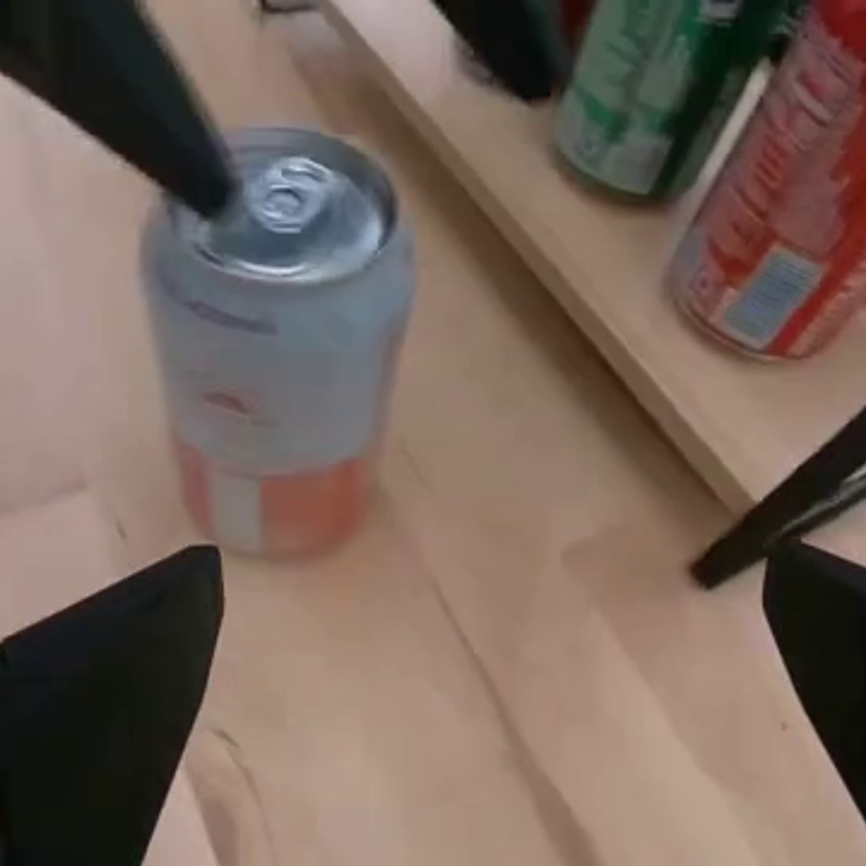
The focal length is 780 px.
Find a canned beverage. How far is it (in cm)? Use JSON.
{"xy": [277, 280], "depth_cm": 16.2}
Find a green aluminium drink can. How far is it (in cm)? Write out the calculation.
Position in the image: (667, 61)
Edges: (583, 43), (729, 110)
Span in the image = sqrt((729 - 583)**2 + (110 - 43)**2) = 161 px
Real span ~ 5.9 cm
Distance = focal length * real span / span in the image = 780 * 5.9 / 161 = 28.6 cm
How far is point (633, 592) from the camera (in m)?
0.270
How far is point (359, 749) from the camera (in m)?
0.226
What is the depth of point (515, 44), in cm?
15.3
